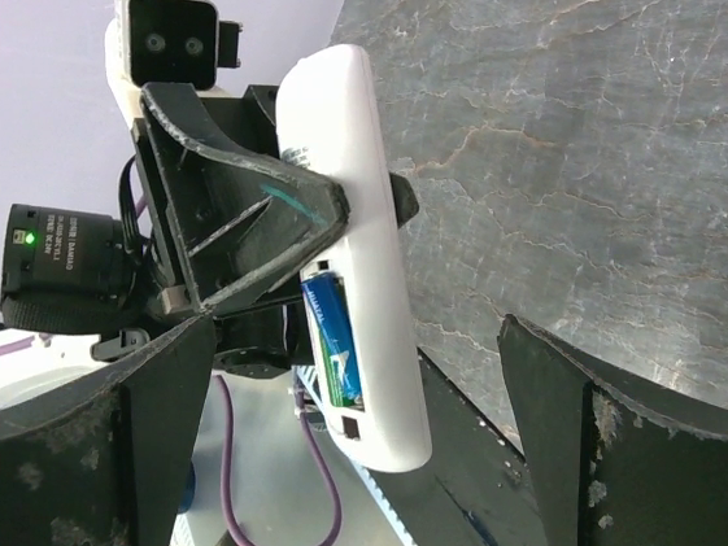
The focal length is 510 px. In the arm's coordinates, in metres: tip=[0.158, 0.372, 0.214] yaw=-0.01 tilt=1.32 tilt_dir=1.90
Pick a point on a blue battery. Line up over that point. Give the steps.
Blue battery: at (322, 296)
Going straight down, the gripper lands at: (395, 331)
Gap right in the picture ≈ -0.016 m
Gap up in the picture ≈ 0.012 m
Picture right, in the arm's axes = (cos(yaw), sin(yaw)) = (cos(-0.01), sin(-0.01)) = (1.000, -0.010)
Picture up, in the arm's axes = (-sin(yaw), cos(yaw)) = (0.010, 1.000)
Move = gap right × picture right + gap up × picture up = -0.016 × (1.000, -0.010) + 0.012 × (0.010, 1.000) = (-0.016, 0.012) m
New position = tip + move = (0.158, 0.372) + (-0.016, 0.012) = (0.142, 0.384) m
Distance to move = √((-0.016)² + 0.012²) = 0.02000 m
Lined up already (within 0.02 m)? 0.02000 ≥ 0.02, so no
